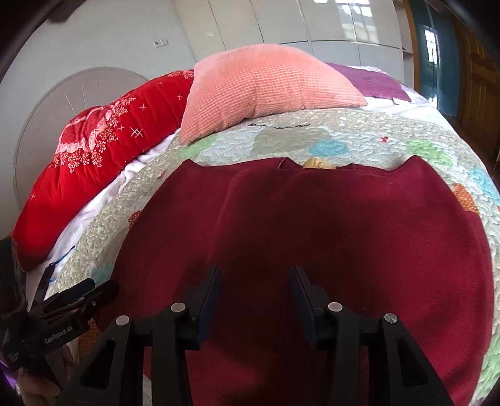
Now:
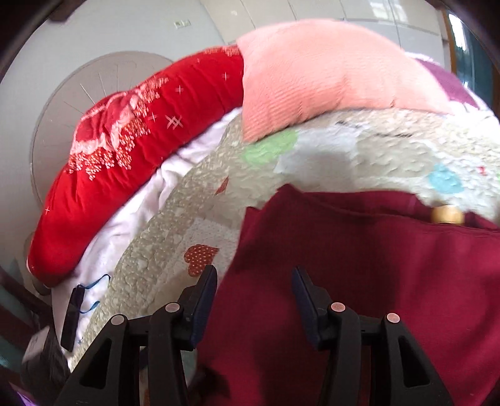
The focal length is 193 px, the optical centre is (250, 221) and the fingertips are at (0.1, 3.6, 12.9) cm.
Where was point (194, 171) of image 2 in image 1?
[146, 168]
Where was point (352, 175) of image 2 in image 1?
[246, 156]
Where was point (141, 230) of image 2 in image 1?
[103, 208]
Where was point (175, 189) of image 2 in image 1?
[130, 180]
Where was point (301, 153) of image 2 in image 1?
[214, 147]
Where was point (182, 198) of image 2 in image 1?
[134, 186]
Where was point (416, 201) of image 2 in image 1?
[289, 162]
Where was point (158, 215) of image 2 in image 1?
[116, 197]
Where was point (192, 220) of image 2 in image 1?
[137, 197]
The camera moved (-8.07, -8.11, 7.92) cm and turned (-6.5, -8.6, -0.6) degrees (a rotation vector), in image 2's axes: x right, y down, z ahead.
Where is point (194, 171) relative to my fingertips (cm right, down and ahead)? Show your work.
Match in image 1: (146, 168)
Lens distortion: too large to triangulate
Depth by eye ≈ 32.0 cm
Right of the camera ≈ -9.8 cm
Down from the camera ≈ -8.9 cm
Offset = (right, down, depth) − fingertips = (-9.8, -8.9, 32.0) − (0.1, 3.6, 12.9) = (-9.9, -12.5, 19.1) cm
Between the fingers? no
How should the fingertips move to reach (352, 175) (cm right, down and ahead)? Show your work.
Match in image 1: (246, 156)
Lens distortion: too large to triangulate
Depth by eye ≈ 19.3 cm
Right of the camera ≈ 11.6 cm
Down from the camera ≈ -5.3 cm
Offset = (right, down, depth) − fingertips = (11.6, -5.3, 19.3) − (0.1, 3.6, 12.9) = (11.5, -8.9, 6.4) cm
Between the fingers? no
